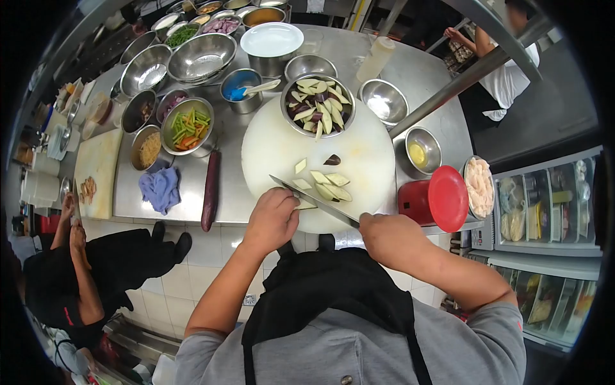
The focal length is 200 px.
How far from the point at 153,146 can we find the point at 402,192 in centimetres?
73.8

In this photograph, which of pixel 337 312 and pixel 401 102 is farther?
pixel 401 102

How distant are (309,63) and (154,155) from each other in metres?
0.545

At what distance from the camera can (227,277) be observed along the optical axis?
31.7 cm

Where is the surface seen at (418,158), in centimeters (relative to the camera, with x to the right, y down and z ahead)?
(35.4, -13.2, 55.3)

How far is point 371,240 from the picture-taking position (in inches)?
10.81

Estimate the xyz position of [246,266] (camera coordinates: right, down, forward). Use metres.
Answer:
(-0.109, 0.119, 0.326)

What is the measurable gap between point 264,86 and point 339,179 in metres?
0.292

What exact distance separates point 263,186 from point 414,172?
461 mm

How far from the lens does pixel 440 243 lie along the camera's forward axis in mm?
1360

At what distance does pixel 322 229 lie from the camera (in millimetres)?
448

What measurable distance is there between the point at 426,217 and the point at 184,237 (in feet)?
4.594

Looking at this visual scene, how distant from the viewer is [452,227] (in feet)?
1.286

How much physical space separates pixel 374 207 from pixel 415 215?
0.466 ft

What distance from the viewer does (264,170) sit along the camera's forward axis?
40.1 centimetres

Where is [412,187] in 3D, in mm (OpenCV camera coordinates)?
(283, -34, 478)

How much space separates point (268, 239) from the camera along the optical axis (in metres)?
0.340

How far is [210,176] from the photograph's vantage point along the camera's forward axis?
18.58 inches

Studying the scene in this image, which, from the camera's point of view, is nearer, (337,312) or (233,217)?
(337,312)

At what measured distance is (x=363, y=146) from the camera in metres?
0.435
